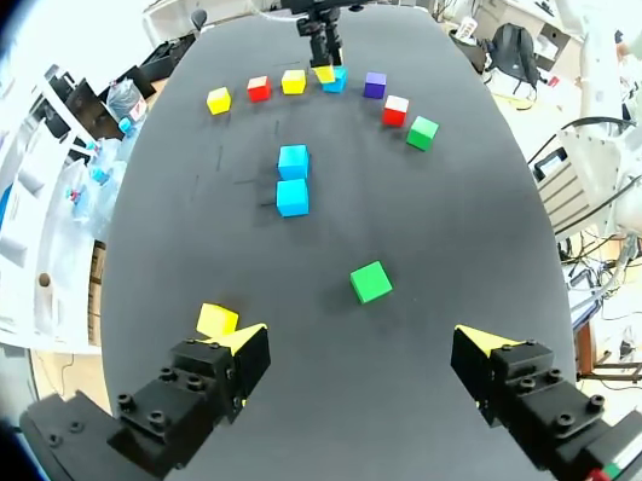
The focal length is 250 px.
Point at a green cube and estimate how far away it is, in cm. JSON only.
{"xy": [369, 283], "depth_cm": 23.1}
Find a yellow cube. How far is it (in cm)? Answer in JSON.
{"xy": [218, 319], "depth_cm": 20.9}
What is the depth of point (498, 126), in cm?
35.8
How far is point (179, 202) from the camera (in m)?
0.280
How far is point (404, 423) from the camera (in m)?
0.210
